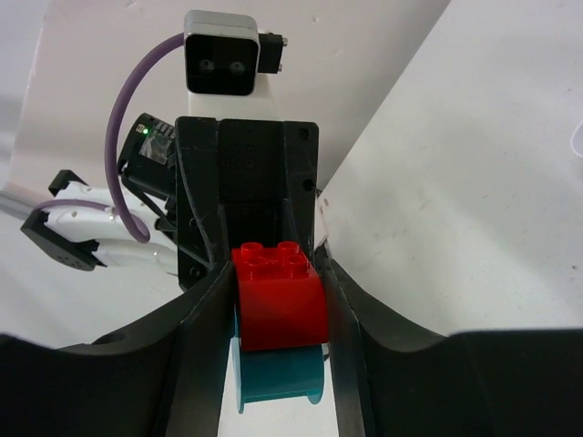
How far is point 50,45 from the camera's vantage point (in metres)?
0.602

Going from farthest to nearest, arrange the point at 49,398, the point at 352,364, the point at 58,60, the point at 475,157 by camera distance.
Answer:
the point at 58,60
the point at 475,157
the point at 352,364
the point at 49,398

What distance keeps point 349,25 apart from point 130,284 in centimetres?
75.1

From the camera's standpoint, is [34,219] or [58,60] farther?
[58,60]

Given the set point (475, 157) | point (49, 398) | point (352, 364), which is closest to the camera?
point (49, 398)

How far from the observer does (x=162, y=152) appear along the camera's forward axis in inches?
11.16

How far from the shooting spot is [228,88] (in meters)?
0.233

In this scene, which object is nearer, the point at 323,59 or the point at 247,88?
the point at 247,88

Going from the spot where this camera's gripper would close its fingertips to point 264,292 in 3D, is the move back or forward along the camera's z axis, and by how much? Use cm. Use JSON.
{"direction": "back", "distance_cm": 2.7}

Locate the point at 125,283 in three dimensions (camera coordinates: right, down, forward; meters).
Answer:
(-0.413, 0.154, 0.880)

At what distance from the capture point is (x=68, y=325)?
0.940 meters

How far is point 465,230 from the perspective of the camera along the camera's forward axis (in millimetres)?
346

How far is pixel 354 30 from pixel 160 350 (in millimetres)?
690

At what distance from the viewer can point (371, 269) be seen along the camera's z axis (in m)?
0.461

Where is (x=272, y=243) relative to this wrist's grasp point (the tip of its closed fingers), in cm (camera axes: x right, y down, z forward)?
(-0.8, -0.5, 8.3)

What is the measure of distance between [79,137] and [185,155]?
617 millimetres

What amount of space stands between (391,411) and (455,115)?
0.450 m

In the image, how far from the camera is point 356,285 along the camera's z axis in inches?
4.42

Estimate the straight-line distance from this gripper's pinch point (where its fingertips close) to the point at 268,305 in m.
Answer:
0.030

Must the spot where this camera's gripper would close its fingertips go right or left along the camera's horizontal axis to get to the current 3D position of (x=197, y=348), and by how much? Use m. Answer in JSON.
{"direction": "left", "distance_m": 0.017}

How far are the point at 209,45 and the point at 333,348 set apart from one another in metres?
0.182

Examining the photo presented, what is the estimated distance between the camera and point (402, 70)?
680mm

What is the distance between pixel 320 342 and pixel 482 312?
22.8 centimetres

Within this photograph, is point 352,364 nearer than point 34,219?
Yes

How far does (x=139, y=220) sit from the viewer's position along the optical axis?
37.7 centimetres

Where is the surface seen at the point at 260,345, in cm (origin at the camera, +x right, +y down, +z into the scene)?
(-1.1, 4.1, 11.9)

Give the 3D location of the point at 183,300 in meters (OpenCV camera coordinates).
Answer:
(-0.031, 0.022, 0.100)
